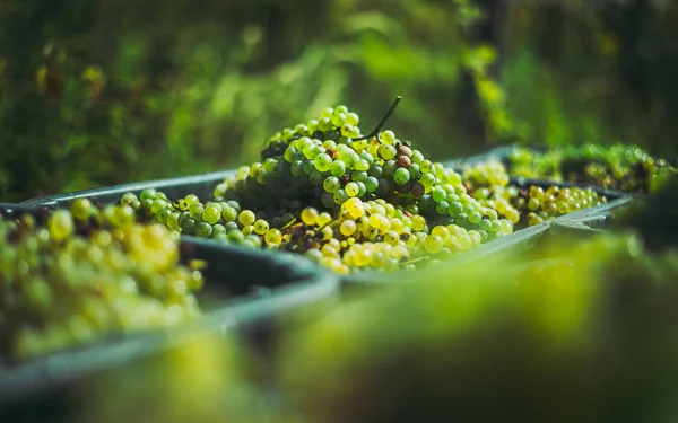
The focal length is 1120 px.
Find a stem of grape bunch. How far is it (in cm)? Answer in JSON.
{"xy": [381, 122], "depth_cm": 88.0}
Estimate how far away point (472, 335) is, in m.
0.65
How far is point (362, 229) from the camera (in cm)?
81.4
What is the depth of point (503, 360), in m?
0.65
